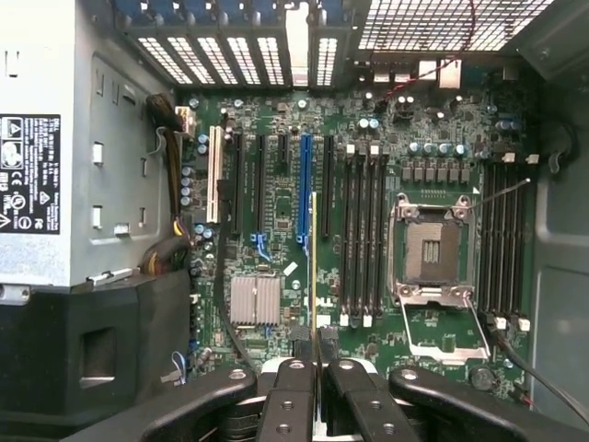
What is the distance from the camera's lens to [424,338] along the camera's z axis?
1.082ft

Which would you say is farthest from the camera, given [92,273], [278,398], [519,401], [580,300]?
[519,401]

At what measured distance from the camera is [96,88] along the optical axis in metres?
0.213

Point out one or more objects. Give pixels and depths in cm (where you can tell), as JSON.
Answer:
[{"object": "socket", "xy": [433, 250], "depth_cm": 32.6}, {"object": "ram", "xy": [314, 259]}]

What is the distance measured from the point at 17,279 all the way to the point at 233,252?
0.555ft

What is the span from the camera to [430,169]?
12.62 inches

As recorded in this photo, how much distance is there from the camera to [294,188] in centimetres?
33.3

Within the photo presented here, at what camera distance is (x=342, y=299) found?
32.9 centimetres

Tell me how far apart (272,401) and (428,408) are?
1.67 inches

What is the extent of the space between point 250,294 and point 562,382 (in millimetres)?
264

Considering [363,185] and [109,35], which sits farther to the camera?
[363,185]

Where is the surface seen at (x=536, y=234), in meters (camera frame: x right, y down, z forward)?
(0.218, 0.008, 0.322)

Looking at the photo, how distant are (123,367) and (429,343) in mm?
254

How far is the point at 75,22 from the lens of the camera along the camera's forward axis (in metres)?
0.192

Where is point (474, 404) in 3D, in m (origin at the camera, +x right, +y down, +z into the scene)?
(0.044, 0.043, 0.087)

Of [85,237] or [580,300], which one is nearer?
[85,237]

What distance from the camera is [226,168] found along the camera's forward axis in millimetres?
335

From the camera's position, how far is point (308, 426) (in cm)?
7.5
